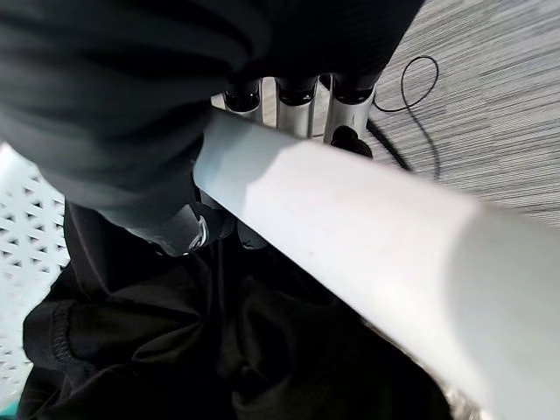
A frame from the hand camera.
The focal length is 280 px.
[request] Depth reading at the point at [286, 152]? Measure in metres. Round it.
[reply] 0.07
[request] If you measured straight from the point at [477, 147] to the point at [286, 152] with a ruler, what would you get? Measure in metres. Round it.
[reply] 0.74
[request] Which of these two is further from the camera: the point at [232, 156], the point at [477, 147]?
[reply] point at [477, 147]
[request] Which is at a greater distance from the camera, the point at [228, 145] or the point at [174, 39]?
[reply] point at [228, 145]
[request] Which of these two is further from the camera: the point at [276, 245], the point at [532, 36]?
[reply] point at [532, 36]
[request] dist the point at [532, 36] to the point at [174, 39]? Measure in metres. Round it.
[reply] 0.95
